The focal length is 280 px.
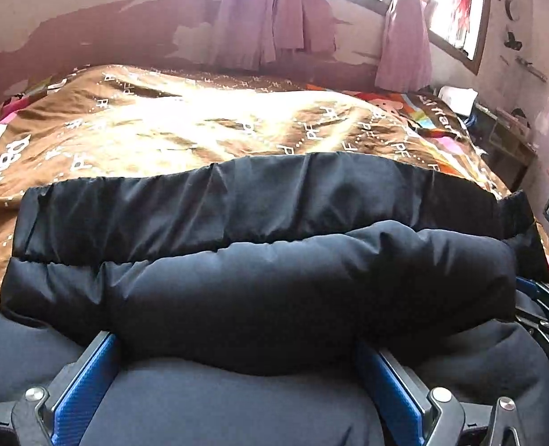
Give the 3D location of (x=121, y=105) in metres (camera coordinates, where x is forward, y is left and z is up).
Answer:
(0.491, 0.316, 0.265)

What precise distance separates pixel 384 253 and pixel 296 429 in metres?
0.068

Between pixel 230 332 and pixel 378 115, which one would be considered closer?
pixel 230 332

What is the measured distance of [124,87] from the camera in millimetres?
526

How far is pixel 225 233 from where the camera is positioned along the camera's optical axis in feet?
0.360

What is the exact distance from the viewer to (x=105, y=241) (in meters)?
0.104

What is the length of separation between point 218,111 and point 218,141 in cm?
9.4

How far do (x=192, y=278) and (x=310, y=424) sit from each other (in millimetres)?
67

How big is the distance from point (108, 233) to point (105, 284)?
0.077 feet

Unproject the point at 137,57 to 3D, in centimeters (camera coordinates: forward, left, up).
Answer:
(80.0, 47.3, 63.6)

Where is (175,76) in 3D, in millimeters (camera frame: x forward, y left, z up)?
(680, 267, 432)

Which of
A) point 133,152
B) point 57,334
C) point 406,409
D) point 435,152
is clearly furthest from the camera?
point 435,152

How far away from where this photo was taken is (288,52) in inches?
35.48

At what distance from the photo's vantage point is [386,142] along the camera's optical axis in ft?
1.446

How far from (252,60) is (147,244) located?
969 mm

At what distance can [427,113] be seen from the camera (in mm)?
1033

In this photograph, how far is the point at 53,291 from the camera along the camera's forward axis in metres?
0.089

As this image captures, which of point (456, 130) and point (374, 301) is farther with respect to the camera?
point (456, 130)

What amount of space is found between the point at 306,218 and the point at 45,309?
0.123 m

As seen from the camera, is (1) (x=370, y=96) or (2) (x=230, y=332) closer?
(2) (x=230, y=332)

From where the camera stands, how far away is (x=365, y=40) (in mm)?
1005

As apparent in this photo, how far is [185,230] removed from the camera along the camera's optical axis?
110 mm

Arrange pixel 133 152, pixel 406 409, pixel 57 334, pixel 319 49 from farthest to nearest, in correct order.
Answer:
1. pixel 319 49
2. pixel 133 152
3. pixel 57 334
4. pixel 406 409
